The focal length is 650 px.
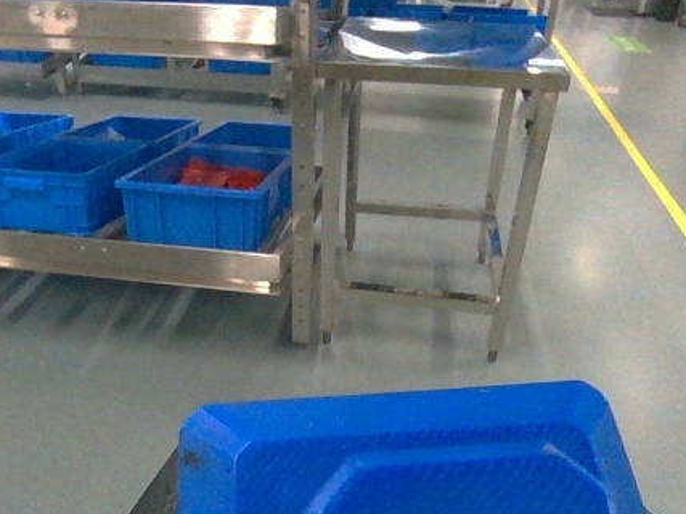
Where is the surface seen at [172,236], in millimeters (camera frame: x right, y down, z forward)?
(-409, -47, 1548)

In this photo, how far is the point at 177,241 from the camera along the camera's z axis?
5.087ft

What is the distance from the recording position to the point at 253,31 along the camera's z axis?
128.6 centimetres

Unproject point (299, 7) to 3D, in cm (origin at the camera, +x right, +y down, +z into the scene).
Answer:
(-9.1, -50.9, 136.5)

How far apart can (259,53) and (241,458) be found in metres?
1.322

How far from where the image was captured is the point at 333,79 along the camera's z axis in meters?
1.461

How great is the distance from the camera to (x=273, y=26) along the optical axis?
1281mm

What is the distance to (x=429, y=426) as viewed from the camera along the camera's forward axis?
0.066 meters

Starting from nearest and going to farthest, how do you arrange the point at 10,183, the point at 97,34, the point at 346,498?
the point at 346,498
the point at 97,34
the point at 10,183

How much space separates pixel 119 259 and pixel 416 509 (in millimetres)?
1607

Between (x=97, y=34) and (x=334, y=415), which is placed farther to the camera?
(x=97, y=34)

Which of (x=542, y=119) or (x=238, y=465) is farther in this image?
(x=542, y=119)

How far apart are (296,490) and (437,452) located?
0.015 m

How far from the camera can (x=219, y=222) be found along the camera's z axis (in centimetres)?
151.7

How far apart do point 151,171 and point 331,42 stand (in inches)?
22.06

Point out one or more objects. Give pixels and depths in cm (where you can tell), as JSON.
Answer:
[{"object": "plain blue bin", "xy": [55, 180], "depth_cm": 157.1}, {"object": "bottom shelf", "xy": [39, 246]}]

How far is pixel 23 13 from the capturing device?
131.2 cm

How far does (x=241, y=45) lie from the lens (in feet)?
4.266
